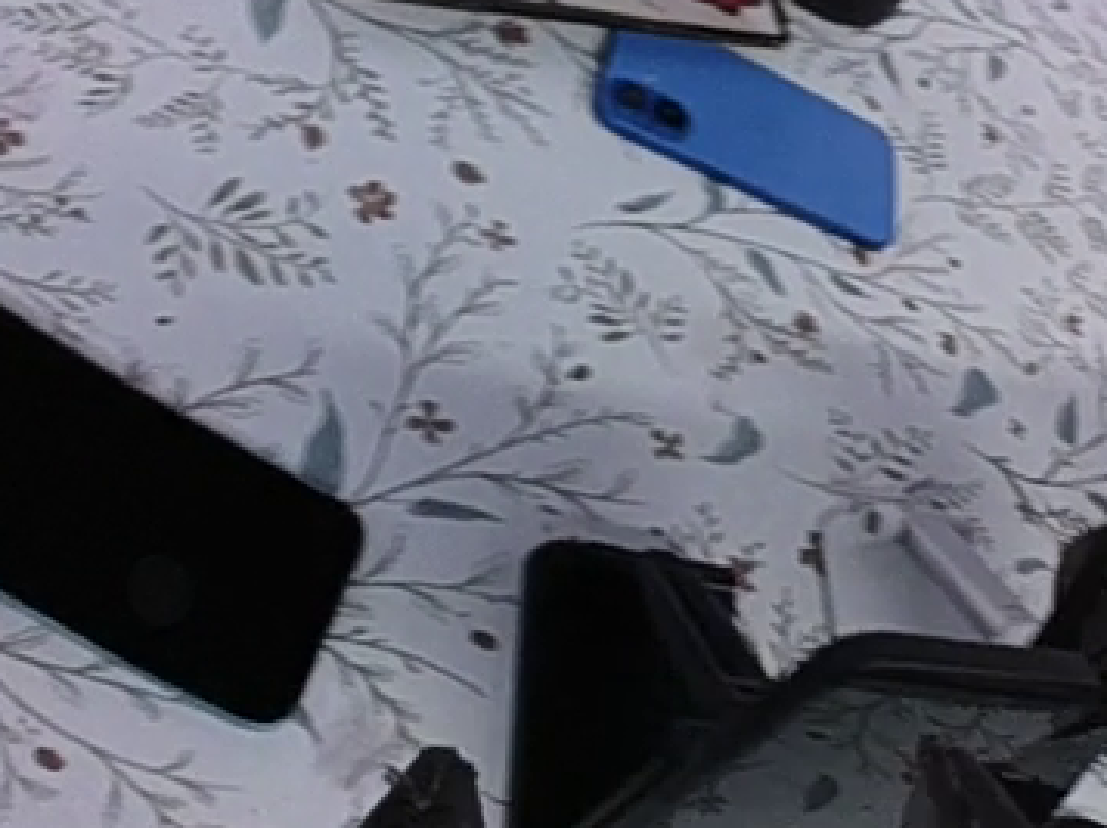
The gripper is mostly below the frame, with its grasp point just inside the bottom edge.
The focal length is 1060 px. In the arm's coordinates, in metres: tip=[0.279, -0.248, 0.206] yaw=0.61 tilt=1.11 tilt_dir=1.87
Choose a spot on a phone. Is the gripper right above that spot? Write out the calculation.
Phone: pixel (17, 460)
Spot straight below the gripper: (305, 822)
Gap right in the picture ≈ -0.093 m
Gap up in the picture ≈ 0.078 m
Picture right, in the arm's axes = (cos(yaw), sin(yaw)) = (cos(0.61), sin(0.61)) = (0.820, 0.573)
Picture up, in the arm's axes = (-sin(yaw), cos(yaw)) = (-0.573, 0.820)
Move = gap right * picture right + gap up * picture up = -0.093 * (0.820, 0.573) + 0.078 * (-0.573, 0.820) = (-0.121, 0.011) m
New position = tip + move = (0.279, -0.248) + (-0.121, 0.011) = (0.158, -0.237) m
Length of the move = sqrt((-0.121)^2 + 0.011^2) = 0.121 m
Lined up (within 0.02 m)? 0.121 >= 0.02, so no
